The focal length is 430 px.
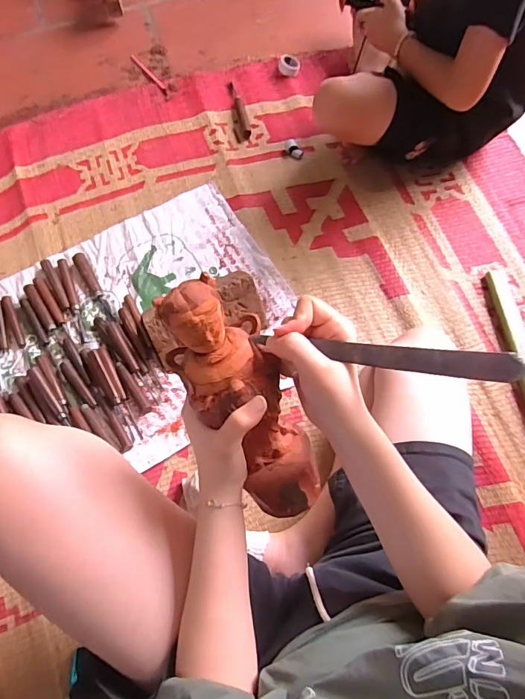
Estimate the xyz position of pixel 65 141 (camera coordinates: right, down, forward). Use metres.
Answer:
(-0.443, -0.461, 0.994)

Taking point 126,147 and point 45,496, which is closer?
point 45,496

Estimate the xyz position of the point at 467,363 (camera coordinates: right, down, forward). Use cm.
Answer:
(14.8, 1.2, 32.1)

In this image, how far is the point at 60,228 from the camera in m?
0.904

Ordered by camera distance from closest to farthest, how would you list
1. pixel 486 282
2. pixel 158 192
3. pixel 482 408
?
pixel 482 408, pixel 486 282, pixel 158 192

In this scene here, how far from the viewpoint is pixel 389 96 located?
30.95 inches

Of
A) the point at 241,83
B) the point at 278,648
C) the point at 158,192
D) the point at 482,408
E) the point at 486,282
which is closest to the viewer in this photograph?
the point at 278,648

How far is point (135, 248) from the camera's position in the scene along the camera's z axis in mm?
878

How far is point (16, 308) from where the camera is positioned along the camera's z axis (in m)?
0.817

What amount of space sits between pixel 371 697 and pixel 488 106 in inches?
36.25

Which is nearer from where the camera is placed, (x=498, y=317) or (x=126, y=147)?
(x=498, y=317)

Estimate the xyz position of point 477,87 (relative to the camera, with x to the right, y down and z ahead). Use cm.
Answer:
(33.6, -40.7, 74.0)

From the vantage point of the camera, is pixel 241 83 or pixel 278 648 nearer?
pixel 278 648

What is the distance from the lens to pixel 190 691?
1.064 ft

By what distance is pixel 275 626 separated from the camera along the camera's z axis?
1.350 feet

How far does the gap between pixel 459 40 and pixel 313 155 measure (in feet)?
1.044

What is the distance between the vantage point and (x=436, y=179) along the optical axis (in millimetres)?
943

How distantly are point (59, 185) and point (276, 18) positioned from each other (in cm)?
67.4

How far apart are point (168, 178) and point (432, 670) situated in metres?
0.951

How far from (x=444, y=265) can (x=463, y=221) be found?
0.107 m

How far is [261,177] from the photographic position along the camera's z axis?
946 mm

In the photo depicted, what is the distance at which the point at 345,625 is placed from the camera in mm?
381

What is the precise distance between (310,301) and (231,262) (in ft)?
1.797
